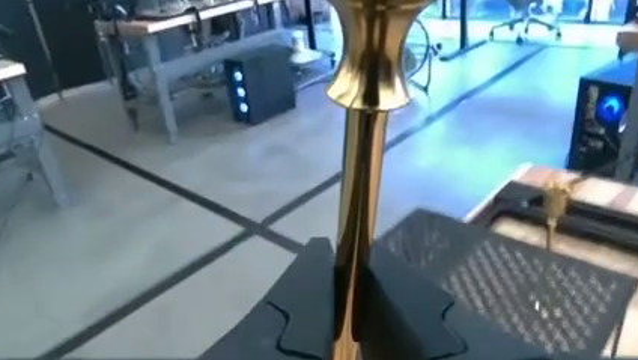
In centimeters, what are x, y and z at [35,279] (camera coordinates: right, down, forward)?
(-129.1, 45.2, 215.7)

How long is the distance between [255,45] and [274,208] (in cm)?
178.1

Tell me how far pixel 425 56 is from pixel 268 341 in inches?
175.97

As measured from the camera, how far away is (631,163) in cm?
184.5

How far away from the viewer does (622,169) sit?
6.237ft

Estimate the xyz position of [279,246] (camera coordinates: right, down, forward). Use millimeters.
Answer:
(-184, 303, 2231)

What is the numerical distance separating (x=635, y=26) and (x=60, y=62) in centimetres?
439.2

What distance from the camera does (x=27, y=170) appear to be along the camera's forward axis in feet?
9.690

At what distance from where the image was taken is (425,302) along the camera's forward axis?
7.5cm

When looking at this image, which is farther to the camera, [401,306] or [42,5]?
[42,5]

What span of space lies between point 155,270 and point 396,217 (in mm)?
1138

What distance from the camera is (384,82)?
0.263ft

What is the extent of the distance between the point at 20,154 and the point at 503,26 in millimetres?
4342

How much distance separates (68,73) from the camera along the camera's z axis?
4.433m

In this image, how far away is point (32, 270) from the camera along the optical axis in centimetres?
221.8

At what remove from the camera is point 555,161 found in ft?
8.807

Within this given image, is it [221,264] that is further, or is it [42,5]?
[42,5]

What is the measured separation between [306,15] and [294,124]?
2035mm

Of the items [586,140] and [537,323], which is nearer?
[537,323]

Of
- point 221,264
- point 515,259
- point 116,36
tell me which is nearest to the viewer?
point 515,259

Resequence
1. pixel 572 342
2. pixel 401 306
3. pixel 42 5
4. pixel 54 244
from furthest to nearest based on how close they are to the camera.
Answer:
pixel 42 5, pixel 54 244, pixel 572 342, pixel 401 306

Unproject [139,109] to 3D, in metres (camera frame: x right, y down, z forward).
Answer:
(-1.533, -0.603, 4.095)

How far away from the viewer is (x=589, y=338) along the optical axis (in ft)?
1.256
